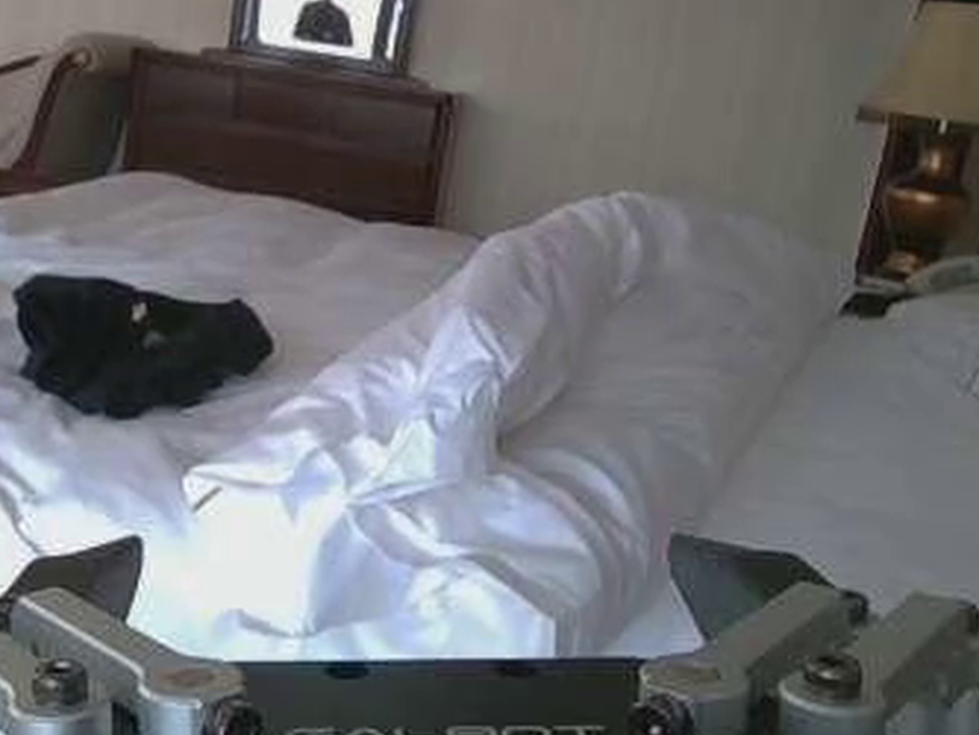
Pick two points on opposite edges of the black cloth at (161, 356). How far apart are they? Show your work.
Physical span ≈ 24.4 cm
Edges: (21, 334), (250, 371)
Apparent span = √((250 − 21)² + (371 − 334)²) = 232 px
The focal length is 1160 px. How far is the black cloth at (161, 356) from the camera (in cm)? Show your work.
Depth = focal length × physical span / apparent span = 1160 × 24.4 / 232 = 122.0 cm
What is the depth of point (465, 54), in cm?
431.3
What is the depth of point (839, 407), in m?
1.692
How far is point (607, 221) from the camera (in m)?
1.287
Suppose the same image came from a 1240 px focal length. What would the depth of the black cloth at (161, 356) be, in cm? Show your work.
Depth = focal length × physical span / apparent span = 1240 × 24.4 / 232 = 130.4 cm
